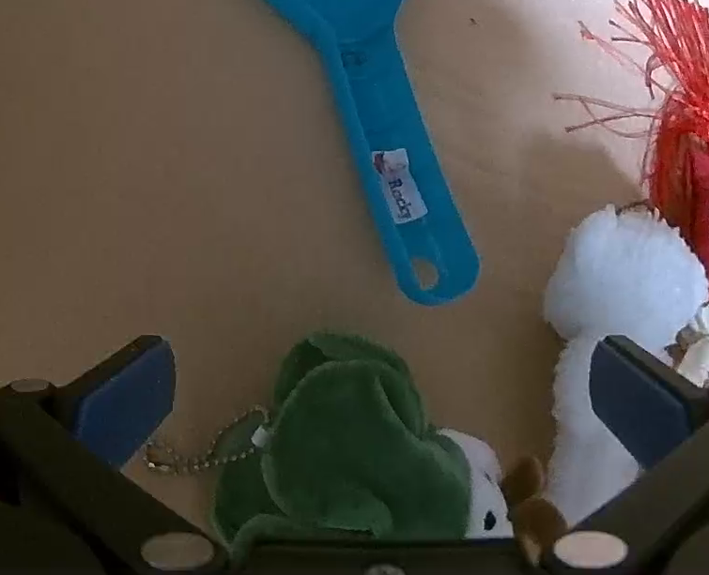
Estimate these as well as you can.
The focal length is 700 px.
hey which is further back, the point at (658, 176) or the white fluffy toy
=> the point at (658, 176)
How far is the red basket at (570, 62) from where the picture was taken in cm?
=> not visible
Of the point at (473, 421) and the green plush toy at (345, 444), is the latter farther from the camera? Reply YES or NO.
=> NO
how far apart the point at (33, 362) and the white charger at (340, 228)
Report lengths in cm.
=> not in view
